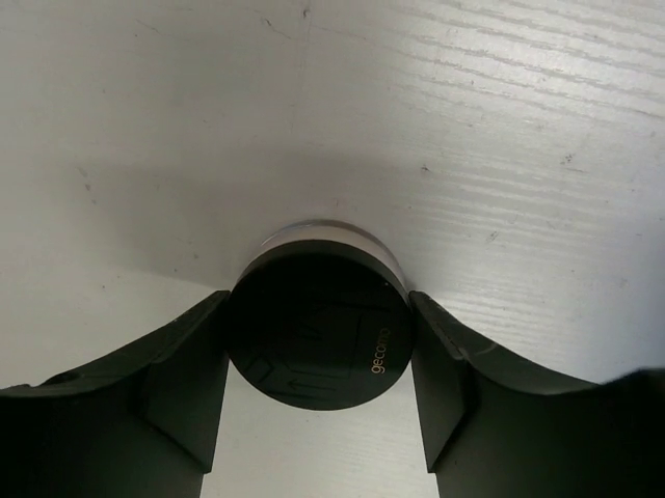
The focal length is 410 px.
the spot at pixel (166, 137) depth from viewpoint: 5.1 in
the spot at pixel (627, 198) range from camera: 5.0 in
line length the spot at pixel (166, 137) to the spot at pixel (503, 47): 4.1 in
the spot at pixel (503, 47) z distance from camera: 4.4 in
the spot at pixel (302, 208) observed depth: 5.4 in
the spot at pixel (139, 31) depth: 4.6 in
